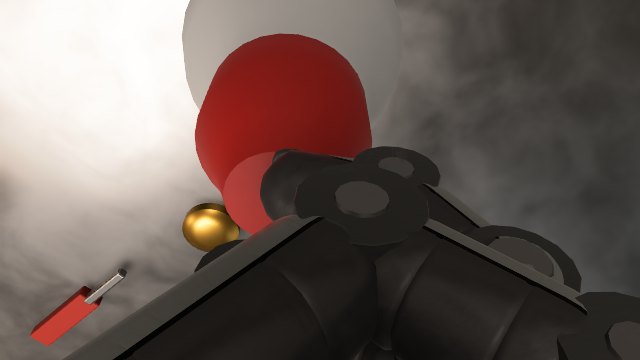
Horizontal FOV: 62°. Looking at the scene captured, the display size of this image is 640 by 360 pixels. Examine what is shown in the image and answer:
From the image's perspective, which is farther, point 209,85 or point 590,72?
point 590,72

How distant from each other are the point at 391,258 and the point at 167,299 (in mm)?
25

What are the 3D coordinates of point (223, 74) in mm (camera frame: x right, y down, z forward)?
(-27, -30, 151)

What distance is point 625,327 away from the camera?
54mm

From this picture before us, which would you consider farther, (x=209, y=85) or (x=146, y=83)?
(x=146, y=83)

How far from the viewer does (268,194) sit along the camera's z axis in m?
0.12

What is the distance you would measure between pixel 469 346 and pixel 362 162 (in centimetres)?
6.5

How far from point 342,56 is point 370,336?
0.380ft

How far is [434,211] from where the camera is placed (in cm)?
10.3

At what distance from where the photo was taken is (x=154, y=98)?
1.184ft

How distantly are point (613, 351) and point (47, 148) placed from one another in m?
0.40

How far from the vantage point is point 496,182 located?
0.40 m

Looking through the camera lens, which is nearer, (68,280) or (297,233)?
(297,233)

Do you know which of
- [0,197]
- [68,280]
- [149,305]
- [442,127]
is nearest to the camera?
[149,305]

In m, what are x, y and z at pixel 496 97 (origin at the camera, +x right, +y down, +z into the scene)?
(0.119, -0.056, 0.361)

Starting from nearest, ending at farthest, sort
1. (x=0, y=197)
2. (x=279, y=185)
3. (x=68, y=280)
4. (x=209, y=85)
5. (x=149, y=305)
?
(x=149, y=305), (x=279, y=185), (x=209, y=85), (x=0, y=197), (x=68, y=280)

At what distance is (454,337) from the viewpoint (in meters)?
0.06

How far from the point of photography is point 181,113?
1.205ft

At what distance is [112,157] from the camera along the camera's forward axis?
1.270 ft

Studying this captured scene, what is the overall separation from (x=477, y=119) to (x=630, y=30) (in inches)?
4.18

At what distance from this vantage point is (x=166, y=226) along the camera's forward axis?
1.389 feet

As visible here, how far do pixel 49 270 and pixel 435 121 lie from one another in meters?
0.34

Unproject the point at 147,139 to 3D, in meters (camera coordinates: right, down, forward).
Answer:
(-0.122, -0.029, 0.379)
